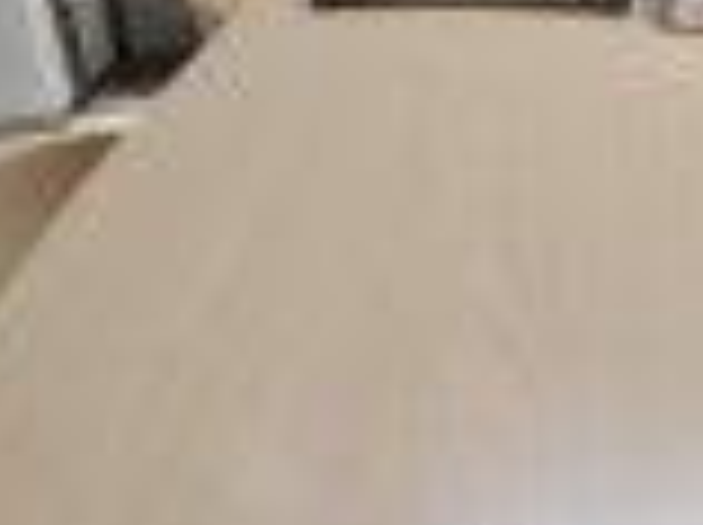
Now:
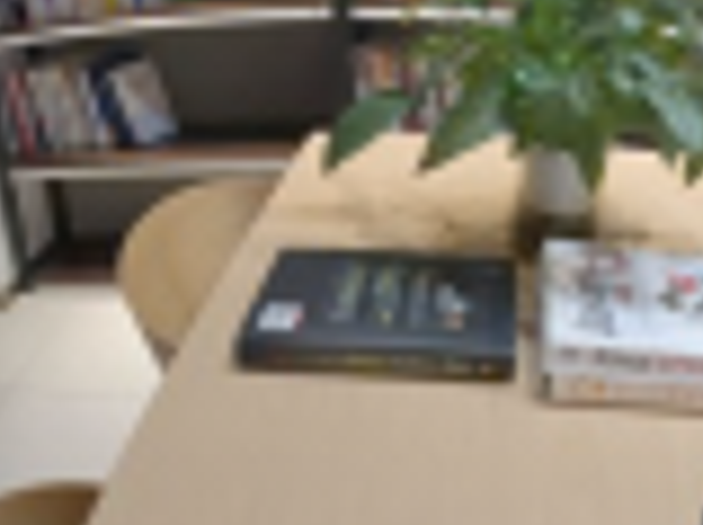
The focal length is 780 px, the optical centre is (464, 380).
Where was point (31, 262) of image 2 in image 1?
[90, 84]
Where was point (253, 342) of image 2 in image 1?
out of view
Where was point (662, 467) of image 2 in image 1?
out of view
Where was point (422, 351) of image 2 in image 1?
out of view
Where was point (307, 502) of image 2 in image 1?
[393, 97]
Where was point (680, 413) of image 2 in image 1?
out of view
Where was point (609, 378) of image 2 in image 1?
out of view
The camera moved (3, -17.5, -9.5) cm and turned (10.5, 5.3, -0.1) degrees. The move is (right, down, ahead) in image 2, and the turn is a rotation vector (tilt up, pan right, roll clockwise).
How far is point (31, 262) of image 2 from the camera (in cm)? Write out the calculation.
Same point in image 1: (90, 84)
Lens distortion: too large to triangulate
Depth ≈ 235.7 cm
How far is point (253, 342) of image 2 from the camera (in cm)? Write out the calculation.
Same point in image 1: out of view, so can't triangulate
Depth ≈ 67.3 cm
